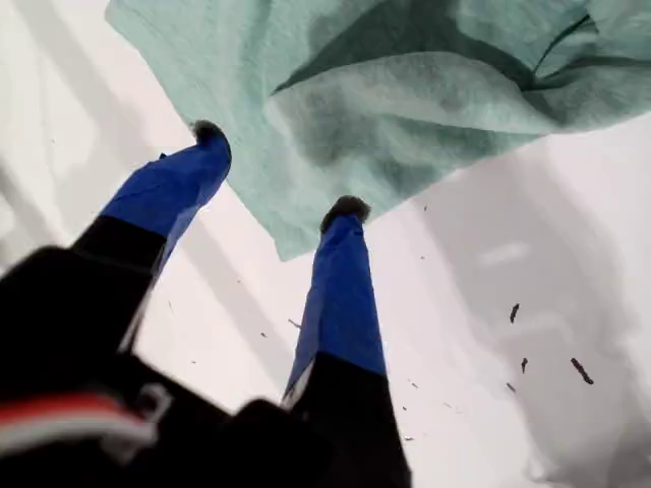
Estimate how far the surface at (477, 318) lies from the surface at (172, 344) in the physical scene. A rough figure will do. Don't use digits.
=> ten inches
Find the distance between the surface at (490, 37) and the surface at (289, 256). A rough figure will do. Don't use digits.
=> six inches
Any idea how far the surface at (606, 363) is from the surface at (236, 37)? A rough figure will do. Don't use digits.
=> nine inches
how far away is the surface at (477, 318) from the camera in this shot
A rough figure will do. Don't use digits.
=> ten inches
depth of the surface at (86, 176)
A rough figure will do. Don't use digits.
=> fourteen inches
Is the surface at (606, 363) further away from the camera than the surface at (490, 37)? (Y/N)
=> Y
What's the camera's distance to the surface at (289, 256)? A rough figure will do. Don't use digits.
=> twelve inches
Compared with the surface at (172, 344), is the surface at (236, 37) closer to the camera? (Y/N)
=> Y
